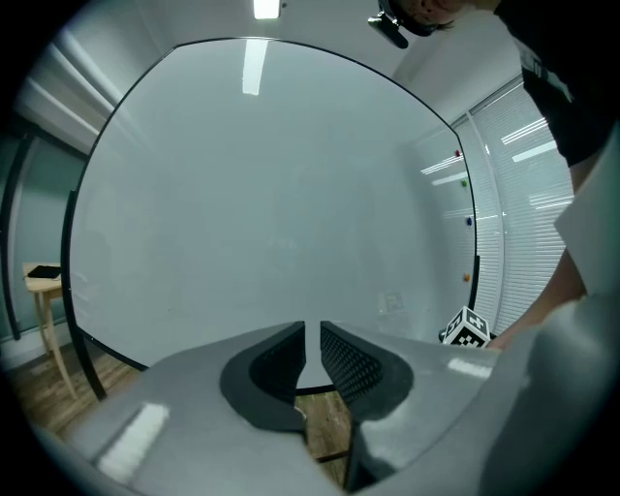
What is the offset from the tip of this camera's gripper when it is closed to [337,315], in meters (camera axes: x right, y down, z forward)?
(0.033, 0.056, 0.114)

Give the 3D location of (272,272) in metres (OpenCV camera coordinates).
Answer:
(-0.057, 0.035, 0.206)

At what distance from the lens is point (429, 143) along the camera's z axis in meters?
0.305

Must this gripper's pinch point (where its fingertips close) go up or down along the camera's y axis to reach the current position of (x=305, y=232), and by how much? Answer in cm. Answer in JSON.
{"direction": "up", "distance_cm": 7.6}

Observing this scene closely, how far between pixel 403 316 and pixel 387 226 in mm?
189

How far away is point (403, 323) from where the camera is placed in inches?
10.24

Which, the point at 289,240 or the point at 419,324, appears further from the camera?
the point at 419,324

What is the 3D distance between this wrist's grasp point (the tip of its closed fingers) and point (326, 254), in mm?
120

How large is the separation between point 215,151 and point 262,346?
27.3 cm

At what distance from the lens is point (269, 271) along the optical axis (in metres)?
0.205

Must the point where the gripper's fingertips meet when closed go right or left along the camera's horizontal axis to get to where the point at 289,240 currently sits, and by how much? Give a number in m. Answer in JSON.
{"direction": "left", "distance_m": 0.042}

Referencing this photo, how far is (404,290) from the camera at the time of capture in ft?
0.836

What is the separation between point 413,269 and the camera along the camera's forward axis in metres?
0.261

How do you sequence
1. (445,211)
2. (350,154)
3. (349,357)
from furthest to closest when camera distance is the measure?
(445,211) > (350,154) > (349,357)

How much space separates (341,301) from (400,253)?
14.5 centimetres

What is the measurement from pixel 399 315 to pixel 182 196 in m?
0.441

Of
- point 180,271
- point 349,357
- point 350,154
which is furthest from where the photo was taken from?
point 350,154

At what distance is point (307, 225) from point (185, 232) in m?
0.186

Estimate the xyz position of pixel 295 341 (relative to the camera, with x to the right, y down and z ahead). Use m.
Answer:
(-0.011, 0.064, 0.089)

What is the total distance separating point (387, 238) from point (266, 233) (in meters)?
0.205

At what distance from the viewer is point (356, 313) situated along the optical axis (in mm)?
231

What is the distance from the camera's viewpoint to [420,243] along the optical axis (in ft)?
0.881

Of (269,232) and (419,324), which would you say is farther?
(419,324)

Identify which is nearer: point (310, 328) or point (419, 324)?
point (310, 328)

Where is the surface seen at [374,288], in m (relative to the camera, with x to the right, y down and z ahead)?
(0.107, 0.069, 0.237)

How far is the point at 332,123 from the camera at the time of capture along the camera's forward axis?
8.94 inches

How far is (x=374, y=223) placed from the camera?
0.239m
